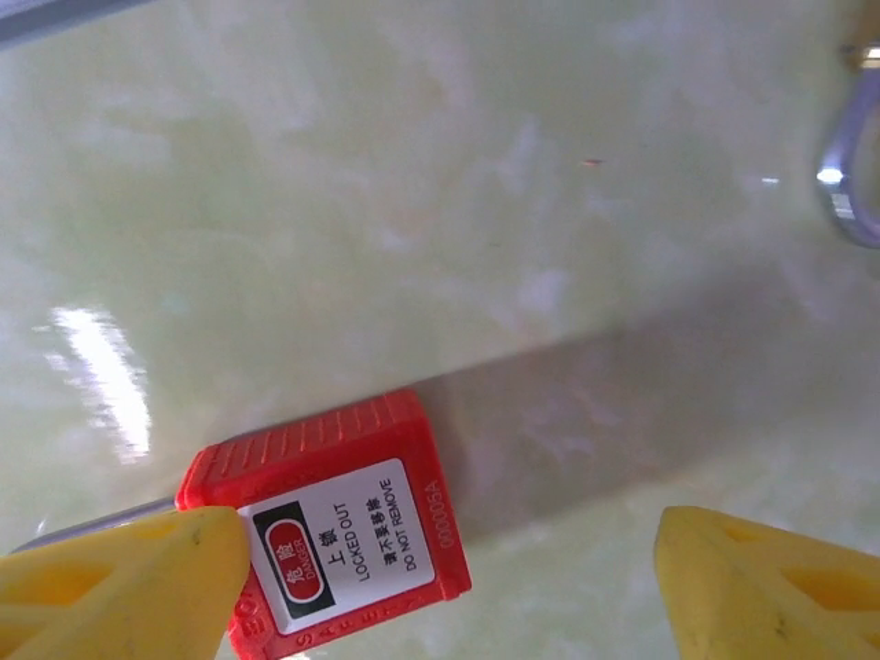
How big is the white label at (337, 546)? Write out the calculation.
Actual span ≈ 3.0 cm
Endpoints: (255, 573), (419, 520)
Span in the image = √((419 − 255)² + (573 − 520)²) = 172 px
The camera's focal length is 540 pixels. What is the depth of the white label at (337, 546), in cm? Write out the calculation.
Distance from the camera = focal length × actual span ÷ span in the image = 540 × 3.0 ÷ 172 = 9.4 cm
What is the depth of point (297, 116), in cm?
9.8
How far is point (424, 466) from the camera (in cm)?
9.8
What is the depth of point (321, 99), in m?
0.098
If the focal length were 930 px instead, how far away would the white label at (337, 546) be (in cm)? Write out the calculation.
Distance from the camera = focal length × actual span ÷ span in the image = 930 × 3.0 ÷ 172 = 16.2 cm
